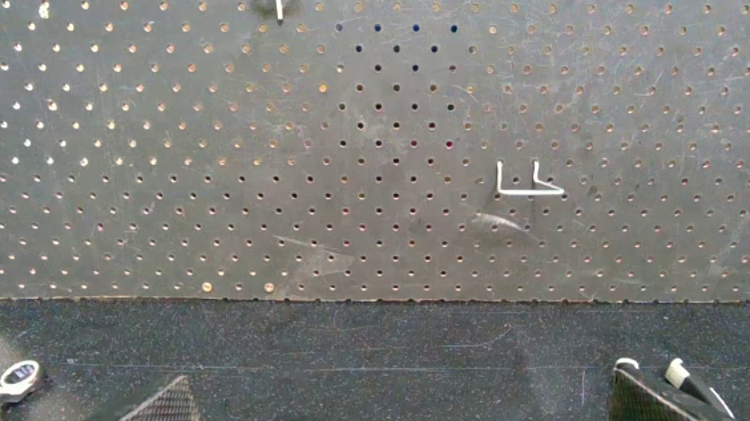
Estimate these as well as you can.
Say whether the pegboard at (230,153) is less than 5 in from the pincer tips.

No

how far do I still have to push forward to be even with the wrench
[inches] Leave out the unit.

5

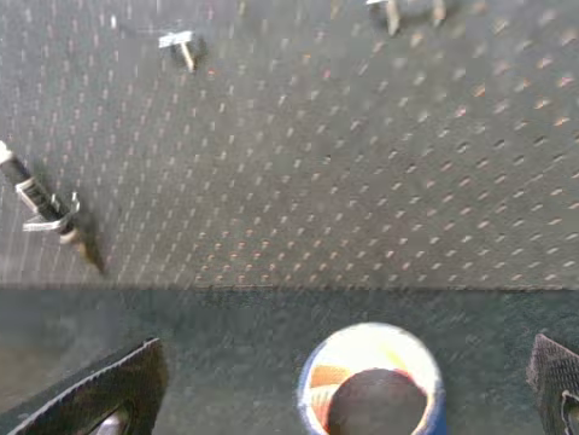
Say whether the pegboard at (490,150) is less than 5.5 in from the pincer tips.

No

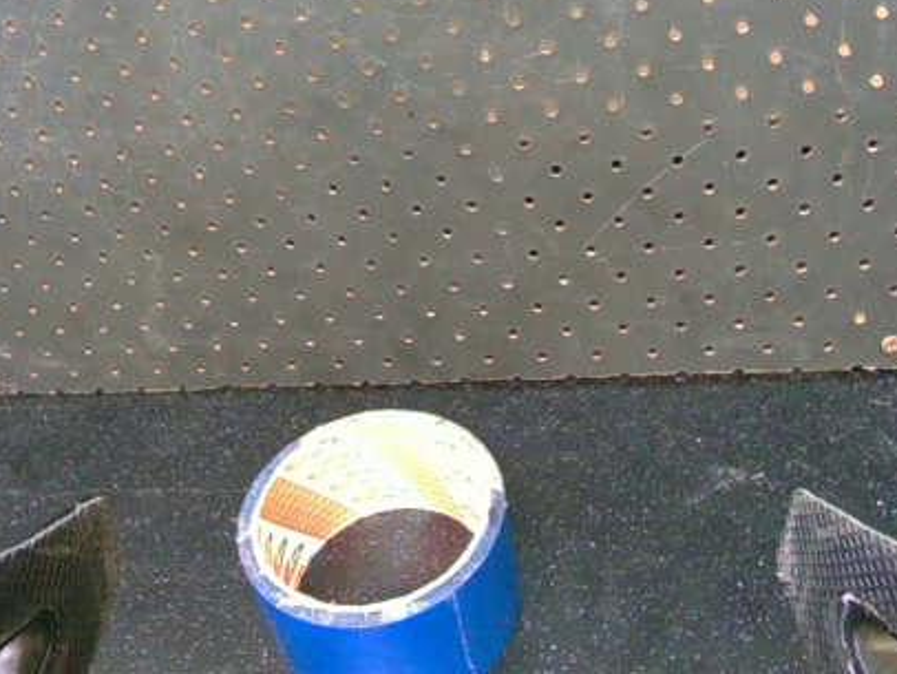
Say whether the tape roll is less than 4 in from the pincer tips.

No

